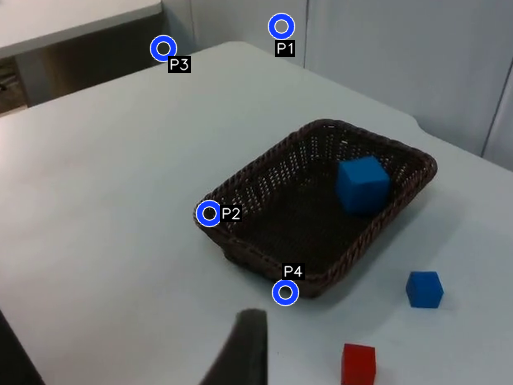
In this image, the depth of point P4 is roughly 57.2 centimetres.
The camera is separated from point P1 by 103.9 centimetres.
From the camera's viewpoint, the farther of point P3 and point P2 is point P3.
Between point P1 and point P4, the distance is 65.0 centimetres.
